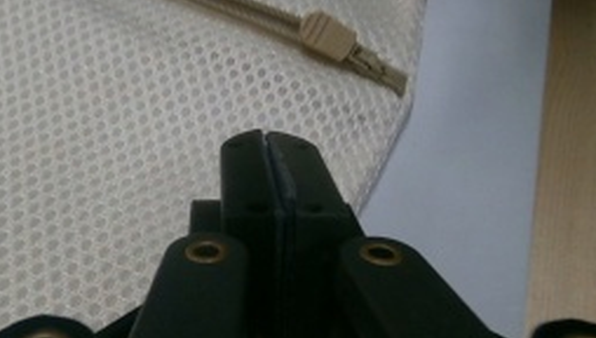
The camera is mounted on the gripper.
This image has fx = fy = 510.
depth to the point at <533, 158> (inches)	6.5
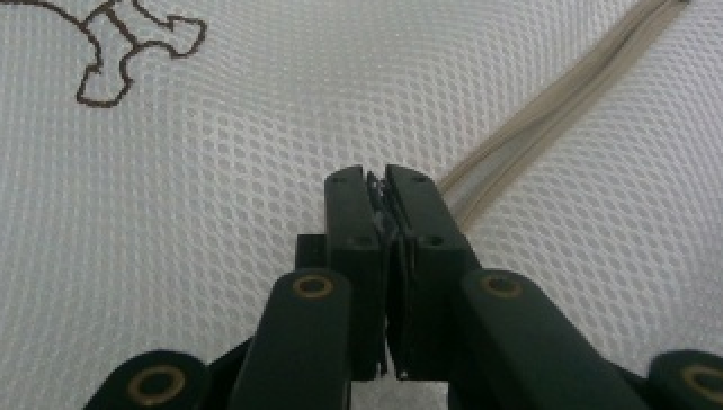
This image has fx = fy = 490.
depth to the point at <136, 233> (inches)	4.9
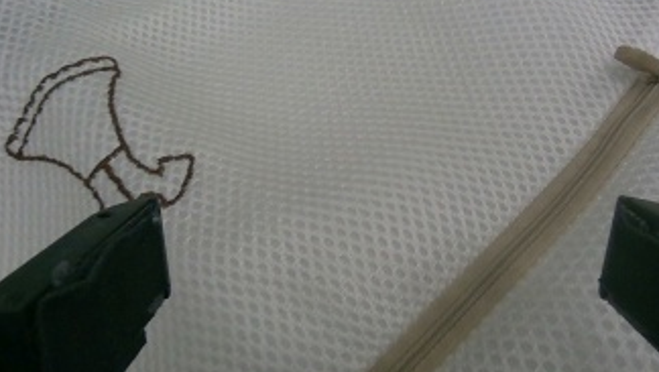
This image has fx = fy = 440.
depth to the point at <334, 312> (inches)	4.9
